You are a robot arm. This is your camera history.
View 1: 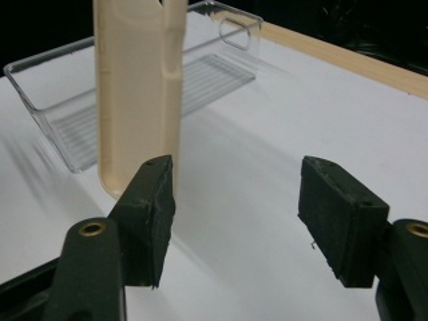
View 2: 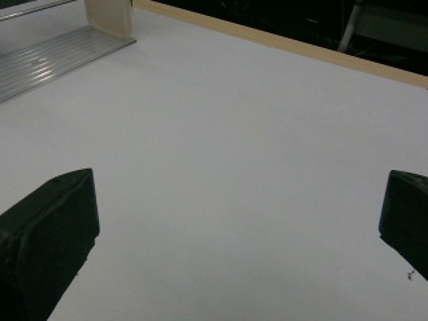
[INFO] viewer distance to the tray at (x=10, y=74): 0.32 meters.
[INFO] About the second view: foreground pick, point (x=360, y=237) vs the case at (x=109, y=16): Point (x=360, y=237).
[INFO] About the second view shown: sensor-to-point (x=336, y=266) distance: 0.18 meters.
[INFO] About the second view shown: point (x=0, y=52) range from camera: 0.36 meters.
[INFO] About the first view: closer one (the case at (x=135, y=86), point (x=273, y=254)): The case at (x=135, y=86).
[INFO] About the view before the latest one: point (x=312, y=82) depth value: 0.37 meters.
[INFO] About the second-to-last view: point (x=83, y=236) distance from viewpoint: 0.06 meters.
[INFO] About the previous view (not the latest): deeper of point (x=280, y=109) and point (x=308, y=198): Point (x=280, y=109).
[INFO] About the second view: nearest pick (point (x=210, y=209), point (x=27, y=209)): Point (x=27, y=209).
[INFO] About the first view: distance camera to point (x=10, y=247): 0.22 meters.
